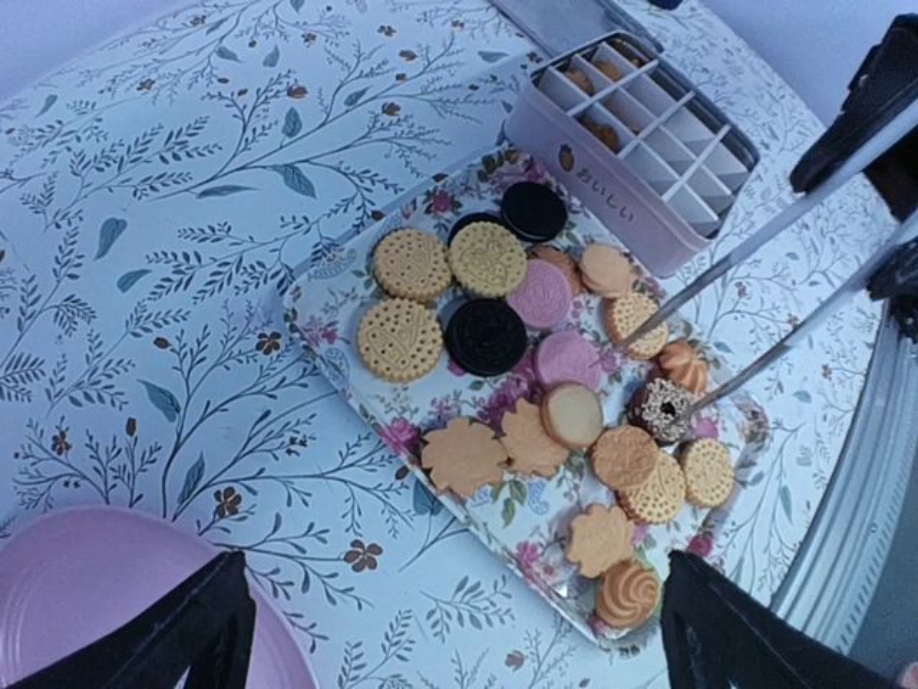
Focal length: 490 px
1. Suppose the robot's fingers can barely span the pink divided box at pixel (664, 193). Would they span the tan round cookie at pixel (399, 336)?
Yes
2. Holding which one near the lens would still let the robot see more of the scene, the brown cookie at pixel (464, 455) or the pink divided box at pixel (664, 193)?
The brown cookie
